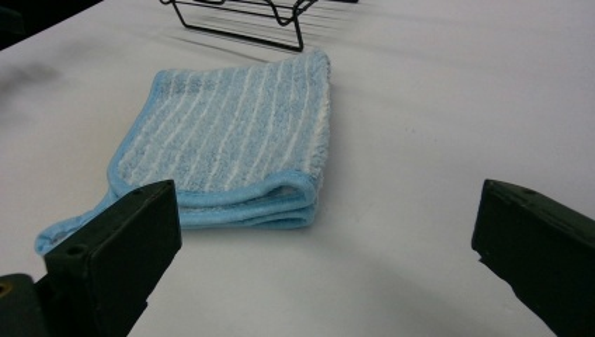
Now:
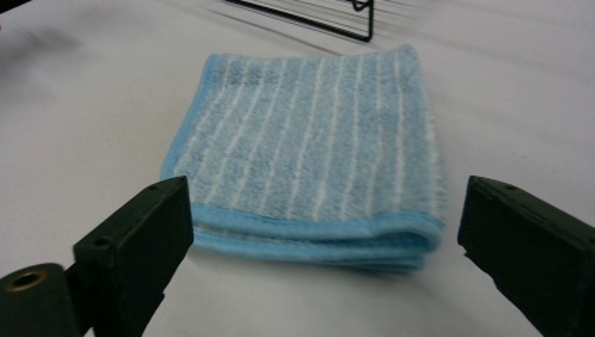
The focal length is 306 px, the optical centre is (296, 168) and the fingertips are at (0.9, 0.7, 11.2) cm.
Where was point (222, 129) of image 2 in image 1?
[163, 128]
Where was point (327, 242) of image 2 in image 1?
[234, 205]
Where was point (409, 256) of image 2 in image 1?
[293, 208]
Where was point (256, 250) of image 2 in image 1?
[180, 219]
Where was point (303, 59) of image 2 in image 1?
[236, 68]
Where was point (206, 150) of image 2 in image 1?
[148, 146]
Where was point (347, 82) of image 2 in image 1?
[270, 83]
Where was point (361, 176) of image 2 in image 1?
[266, 152]
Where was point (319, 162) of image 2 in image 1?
[236, 146]
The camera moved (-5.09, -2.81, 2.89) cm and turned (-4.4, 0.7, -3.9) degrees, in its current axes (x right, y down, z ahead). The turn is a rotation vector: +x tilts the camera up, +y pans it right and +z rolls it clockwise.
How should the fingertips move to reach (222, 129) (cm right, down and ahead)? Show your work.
Match in image 1: (163, 128)
Lens distortion: small
Corrected for the turn = (163, 128) rotated by (4.4, -0.7, 3.9) degrees = (160, 94)
Parallax in x = 160 − 222 = -62 px
Pixels from centre = 160 − 296 = -136 px
Depth = (focal length × move right − pixels from centre × move ahead) ÷ parallax = (306 × (-5.09) − (-136) × 2.89) ÷ (-62) = (-1557.54 − (-393.04)) ÷ (-62) = -1164.5 ÷ (-62) = 18.8 cm
Right of the camera = (x − centre x) × depth ÷ focal length = (222 − 296) × 18.8 ÷ 306 = -4.5 cm
Down from the camera = (y − centre y) × depth ÷ focal length = (129 − 168) × 18.8 ÷ 306 = -2.4 cm
Offset = (right, down, depth) − fingertips = (-4.5, -2.4, 18.8) − (0.9, 0.7, 11.2) = (-5.4, -3.1, 7.6) cm
Between the fingers? no
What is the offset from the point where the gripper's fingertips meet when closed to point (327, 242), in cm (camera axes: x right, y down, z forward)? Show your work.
Match in image 1: (234, 205)
Lens distortion: small
Corrected for the turn = (234, 205) rotated by (4.4, -0.7, 3.9) degrees = (229, 177)
Parallax in x = 229 − 327 = -98 px
Pixels from centre = 229 − 296 = -67 px
Depth = (focal length × move right − pixels from centre × move ahead) ÷ parallax = (306 × (-5.09) − (-67) × 2.89) ÷ (-98) = (-1557.54 − (-193.63)) ÷ (-98) = -1363.91 ÷ (-98) = 13.9 cm
Right of the camera = (x − centre x) × depth ÷ focal length = (327 − 296) × 13.9 ÷ 306 = 1.4 cm
Down from the camera = (y − centre y) × depth ÷ focal length = (242 − 168) × 13.9 ÷ 306 = 3.4 cm
Offset = (right, down, depth) − fingertips = (1.4, 3.4, 13.9) − (0.9, 0.7, 11.2) = (0.5, 2.7, 2.7) cm
Between the fingers? no
